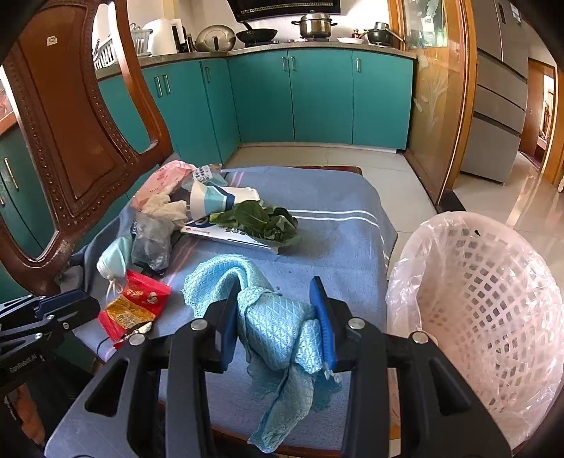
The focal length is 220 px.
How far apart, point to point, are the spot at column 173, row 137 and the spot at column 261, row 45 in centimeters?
89.1 centimetres.

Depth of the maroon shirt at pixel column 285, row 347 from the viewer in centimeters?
I can't tell, because I don't see any maroon shirt.

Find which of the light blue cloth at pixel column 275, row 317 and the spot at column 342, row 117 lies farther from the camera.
The spot at column 342, row 117.

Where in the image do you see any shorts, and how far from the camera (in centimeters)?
I don't see the shorts anywhere in the frame.

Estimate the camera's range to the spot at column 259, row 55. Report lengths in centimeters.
111.4 centimetres.

